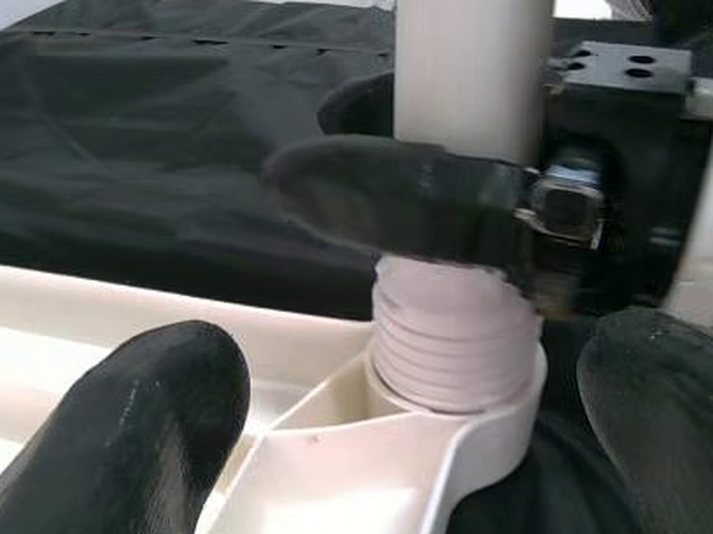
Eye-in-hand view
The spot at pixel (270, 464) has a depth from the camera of 0.197 m.
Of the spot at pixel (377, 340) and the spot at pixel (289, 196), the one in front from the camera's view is the spot at pixel (289, 196).
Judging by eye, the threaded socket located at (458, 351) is 0.194 m from the camera.
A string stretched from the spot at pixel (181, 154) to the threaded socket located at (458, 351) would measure 0.268 m.
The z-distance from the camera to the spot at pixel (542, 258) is 0.151 m.
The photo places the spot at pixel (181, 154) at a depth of 0.413 m.
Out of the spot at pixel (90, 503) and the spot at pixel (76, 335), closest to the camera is the spot at pixel (90, 503).
